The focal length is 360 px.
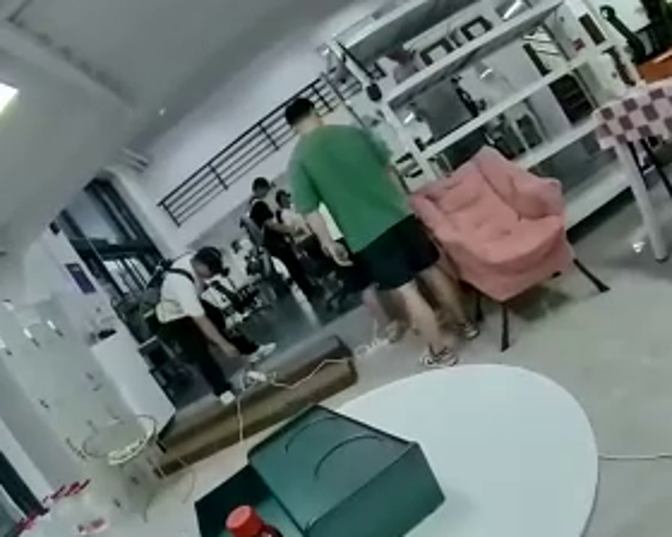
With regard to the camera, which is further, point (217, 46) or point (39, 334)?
point (217, 46)

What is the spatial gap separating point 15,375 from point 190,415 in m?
1.62

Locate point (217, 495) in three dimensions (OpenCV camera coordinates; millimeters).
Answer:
(-160, 343, 464)

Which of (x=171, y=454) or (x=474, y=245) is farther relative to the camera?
(x=171, y=454)

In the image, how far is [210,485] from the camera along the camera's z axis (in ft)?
6.62

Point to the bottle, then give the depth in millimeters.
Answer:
(250, 531), 283 millimeters

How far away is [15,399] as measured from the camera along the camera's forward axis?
1.73m

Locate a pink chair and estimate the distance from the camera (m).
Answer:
(493,221), 2.263 m

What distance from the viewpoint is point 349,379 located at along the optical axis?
100.04 inches

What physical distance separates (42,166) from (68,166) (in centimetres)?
25.1

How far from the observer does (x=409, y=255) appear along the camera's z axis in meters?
2.16

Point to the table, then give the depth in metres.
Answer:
(488, 473), 0.374 metres

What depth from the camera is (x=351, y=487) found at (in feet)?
1.10

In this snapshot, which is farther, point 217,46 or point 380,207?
point 217,46

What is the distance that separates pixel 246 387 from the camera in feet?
9.74

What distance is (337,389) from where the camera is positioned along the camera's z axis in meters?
2.54

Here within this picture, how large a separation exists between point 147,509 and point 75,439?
777 millimetres

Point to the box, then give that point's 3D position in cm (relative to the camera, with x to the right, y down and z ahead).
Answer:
(349,480), at (2.7, 21.4, 35.1)

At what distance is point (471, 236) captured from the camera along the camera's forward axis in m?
2.10

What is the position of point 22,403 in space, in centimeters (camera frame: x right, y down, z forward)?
(-210.6, 86.2, 173.6)

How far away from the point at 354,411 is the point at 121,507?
244.1 centimetres
